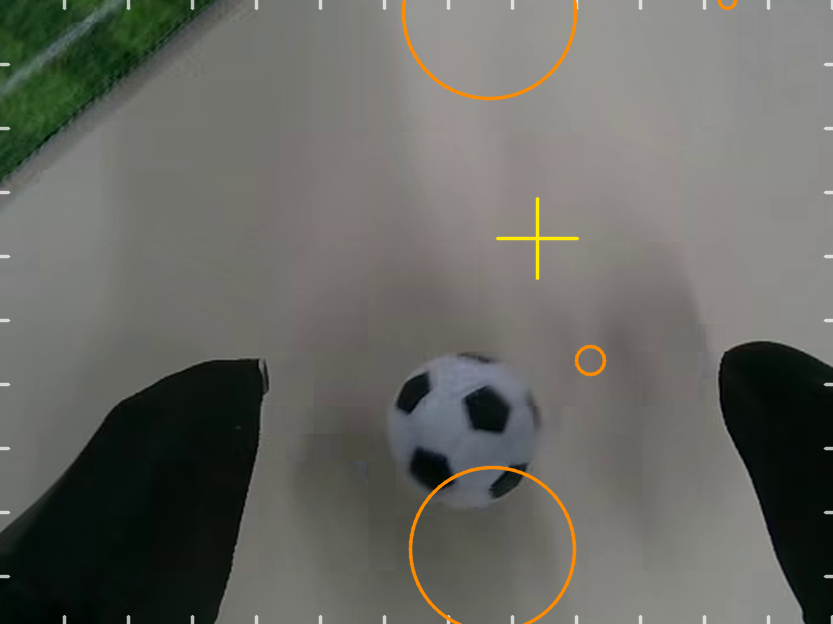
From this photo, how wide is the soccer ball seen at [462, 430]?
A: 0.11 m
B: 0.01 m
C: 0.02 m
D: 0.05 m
C
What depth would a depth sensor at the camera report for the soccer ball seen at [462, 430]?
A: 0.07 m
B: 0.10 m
B
